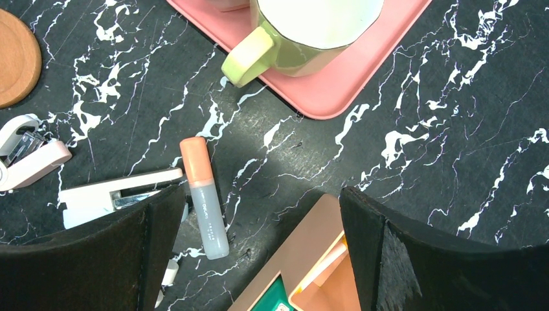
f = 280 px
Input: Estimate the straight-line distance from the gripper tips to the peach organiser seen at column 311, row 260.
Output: 9.3 centimetres
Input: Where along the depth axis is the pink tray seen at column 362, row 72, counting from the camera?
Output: 28.3 centimetres
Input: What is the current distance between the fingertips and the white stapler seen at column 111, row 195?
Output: 16.7 centimetres
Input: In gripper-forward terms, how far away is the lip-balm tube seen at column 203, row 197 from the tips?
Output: 5.8 centimetres
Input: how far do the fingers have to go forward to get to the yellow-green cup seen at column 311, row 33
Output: 8.1 centimetres
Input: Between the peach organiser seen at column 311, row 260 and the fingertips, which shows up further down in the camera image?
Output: the peach organiser seen at column 311, row 260
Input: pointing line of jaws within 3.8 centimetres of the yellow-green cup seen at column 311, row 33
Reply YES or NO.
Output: NO
